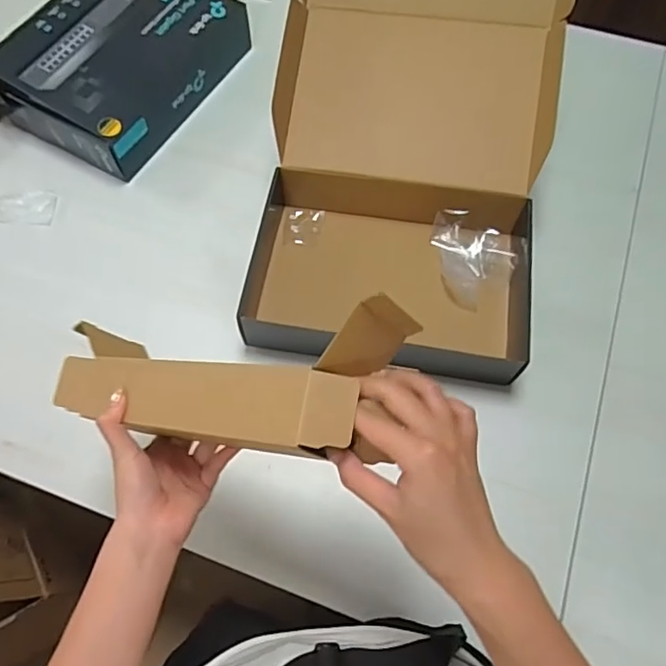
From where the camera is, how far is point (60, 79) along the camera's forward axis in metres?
0.802

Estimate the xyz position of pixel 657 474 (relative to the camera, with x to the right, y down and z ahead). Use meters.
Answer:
(0.367, 0.160, 0.636)

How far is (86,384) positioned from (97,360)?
0.073 feet

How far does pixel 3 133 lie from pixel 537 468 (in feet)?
3.086

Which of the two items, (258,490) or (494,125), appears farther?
(494,125)

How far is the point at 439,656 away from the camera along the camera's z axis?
41.9cm

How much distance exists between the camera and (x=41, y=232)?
0.816m

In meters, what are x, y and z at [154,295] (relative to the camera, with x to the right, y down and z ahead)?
(-0.282, -0.059, 0.880)

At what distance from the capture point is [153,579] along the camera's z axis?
39.7 centimetres

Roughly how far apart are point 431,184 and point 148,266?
447 mm

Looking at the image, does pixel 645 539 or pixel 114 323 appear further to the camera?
pixel 114 323

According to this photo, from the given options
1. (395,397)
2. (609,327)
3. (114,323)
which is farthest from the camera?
(114,323)

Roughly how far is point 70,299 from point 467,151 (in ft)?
2.000

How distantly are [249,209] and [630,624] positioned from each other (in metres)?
0.739

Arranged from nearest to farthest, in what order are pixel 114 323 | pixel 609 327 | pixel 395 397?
pixel 395 397, pixel 609 327, pixel 114 323

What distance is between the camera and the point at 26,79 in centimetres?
79.5

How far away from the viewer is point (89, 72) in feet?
2.665

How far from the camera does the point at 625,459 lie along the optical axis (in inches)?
25.47

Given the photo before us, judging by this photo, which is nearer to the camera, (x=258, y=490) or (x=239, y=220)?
(x=258, y=490)

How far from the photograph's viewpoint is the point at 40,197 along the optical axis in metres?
0.824

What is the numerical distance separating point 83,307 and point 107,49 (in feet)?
1.258

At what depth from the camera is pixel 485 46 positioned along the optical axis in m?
0.750

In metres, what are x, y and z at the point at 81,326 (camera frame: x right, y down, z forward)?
(-0.226, -0.006, 0.500)
